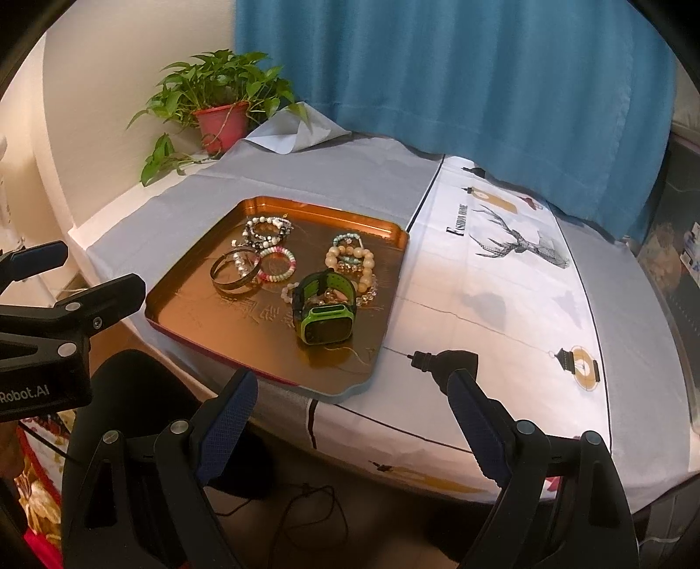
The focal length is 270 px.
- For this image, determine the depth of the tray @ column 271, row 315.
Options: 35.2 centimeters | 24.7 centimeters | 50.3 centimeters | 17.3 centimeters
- 24.7 centimeters
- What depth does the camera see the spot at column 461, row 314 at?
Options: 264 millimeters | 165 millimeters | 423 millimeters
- 264 millimeters
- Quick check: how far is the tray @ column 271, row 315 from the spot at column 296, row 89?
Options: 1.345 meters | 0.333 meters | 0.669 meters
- 0.669 meters
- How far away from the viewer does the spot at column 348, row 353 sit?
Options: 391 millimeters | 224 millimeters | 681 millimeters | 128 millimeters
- 224 millimeters
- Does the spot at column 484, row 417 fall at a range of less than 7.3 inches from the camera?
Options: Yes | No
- Yes
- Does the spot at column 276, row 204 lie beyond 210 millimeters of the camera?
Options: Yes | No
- Yes
